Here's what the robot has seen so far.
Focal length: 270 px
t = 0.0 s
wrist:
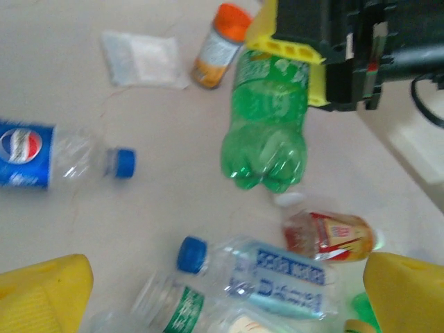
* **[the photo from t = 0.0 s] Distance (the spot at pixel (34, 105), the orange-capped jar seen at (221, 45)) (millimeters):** 229
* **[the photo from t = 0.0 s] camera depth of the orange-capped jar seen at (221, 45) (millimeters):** 354
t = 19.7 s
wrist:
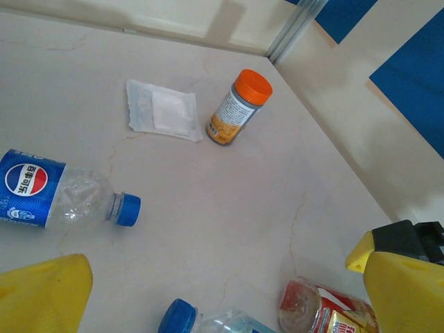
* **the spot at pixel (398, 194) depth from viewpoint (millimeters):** 585
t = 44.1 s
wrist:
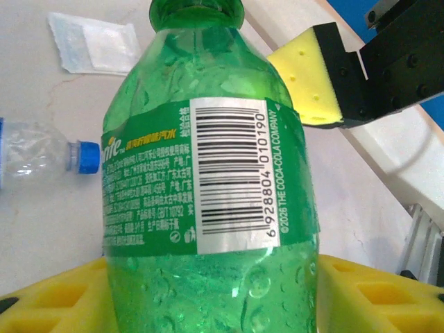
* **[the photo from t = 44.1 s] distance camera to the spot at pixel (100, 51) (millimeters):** 354
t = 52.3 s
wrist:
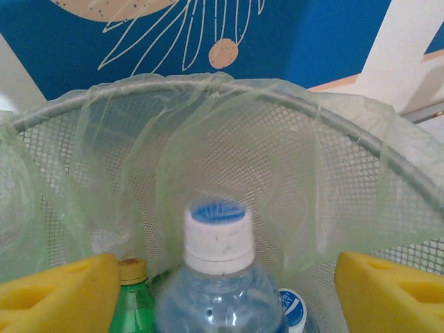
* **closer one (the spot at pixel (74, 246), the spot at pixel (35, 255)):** spot at pixel (35, 255)
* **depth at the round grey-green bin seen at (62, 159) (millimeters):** 168
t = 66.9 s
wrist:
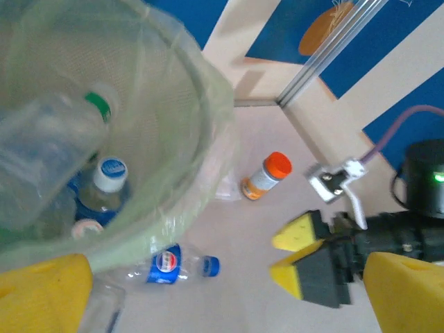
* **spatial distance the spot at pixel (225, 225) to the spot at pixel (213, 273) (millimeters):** 112
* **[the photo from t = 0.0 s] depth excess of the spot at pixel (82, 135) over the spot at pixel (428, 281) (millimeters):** 171
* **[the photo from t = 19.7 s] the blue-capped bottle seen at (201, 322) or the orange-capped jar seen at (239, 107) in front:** blue-capped bottle
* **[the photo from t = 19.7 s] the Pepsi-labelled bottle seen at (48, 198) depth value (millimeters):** 209
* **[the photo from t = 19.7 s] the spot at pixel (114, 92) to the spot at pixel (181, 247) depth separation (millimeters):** 85
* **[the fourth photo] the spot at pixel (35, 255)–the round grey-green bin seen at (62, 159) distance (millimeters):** 68
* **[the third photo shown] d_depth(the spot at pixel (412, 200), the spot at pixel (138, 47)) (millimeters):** 216
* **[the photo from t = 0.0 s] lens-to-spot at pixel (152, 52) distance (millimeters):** 398
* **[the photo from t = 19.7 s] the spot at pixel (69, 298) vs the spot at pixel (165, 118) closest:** spot at pixel (69, 298)
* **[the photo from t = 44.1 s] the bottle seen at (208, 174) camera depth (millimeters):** 56
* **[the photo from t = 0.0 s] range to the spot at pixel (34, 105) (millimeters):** 290
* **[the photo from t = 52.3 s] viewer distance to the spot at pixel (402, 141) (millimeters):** 124
